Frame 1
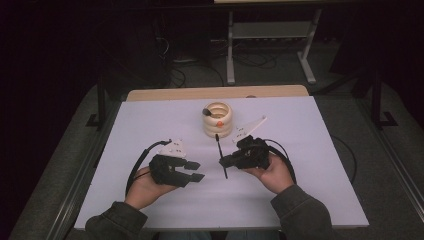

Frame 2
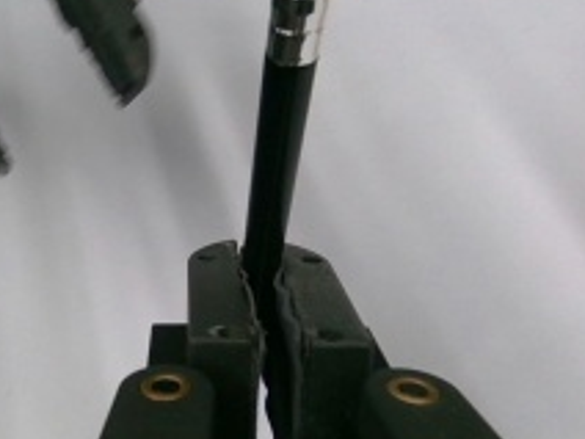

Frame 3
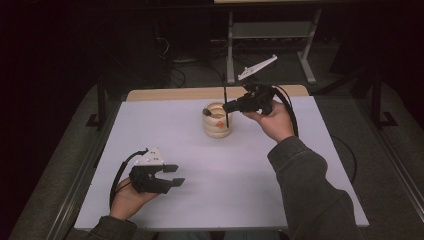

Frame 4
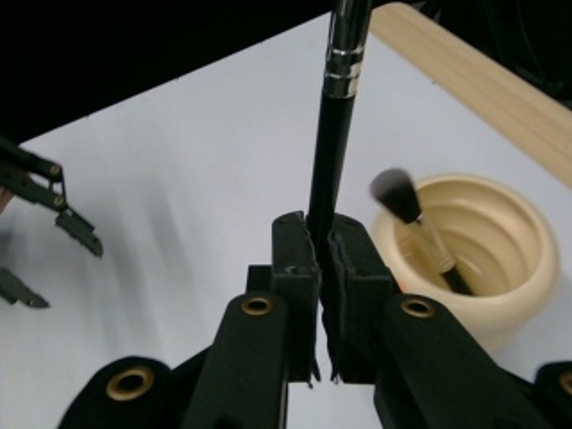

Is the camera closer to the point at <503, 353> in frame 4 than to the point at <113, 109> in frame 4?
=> yes
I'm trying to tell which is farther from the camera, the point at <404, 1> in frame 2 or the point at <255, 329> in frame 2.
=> the point at <404, 1> in frame 2
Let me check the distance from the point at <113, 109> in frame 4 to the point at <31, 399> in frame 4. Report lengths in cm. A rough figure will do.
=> about 35 cm
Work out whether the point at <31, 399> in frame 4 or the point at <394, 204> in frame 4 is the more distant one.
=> the point at <31, 399> in frame 4
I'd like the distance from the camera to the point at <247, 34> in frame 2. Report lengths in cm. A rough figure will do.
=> about 31 cm
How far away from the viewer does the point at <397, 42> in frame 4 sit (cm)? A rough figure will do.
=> about 53 cm
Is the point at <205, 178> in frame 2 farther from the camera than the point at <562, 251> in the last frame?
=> no
